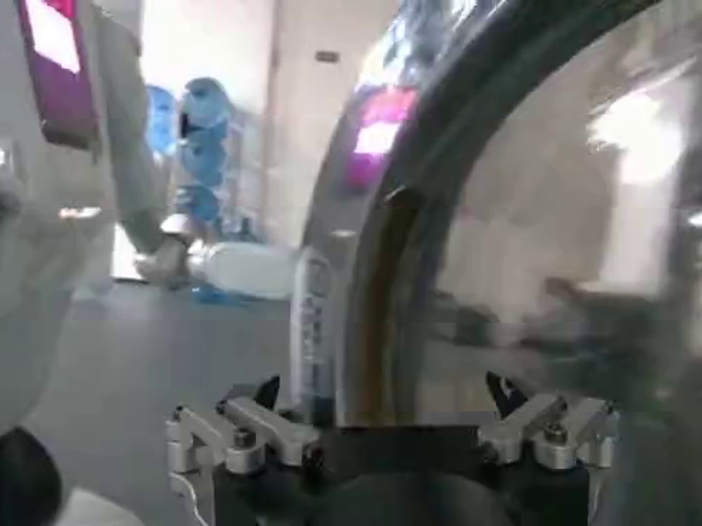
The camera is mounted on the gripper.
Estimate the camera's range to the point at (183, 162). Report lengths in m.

1.773 metres

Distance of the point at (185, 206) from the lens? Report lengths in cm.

177.5 centimetres

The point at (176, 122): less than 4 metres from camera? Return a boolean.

True

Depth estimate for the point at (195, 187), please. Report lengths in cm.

178.7 centimetres

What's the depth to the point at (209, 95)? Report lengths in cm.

176.4 centimetres

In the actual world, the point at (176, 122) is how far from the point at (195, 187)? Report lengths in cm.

24.7 centimetres

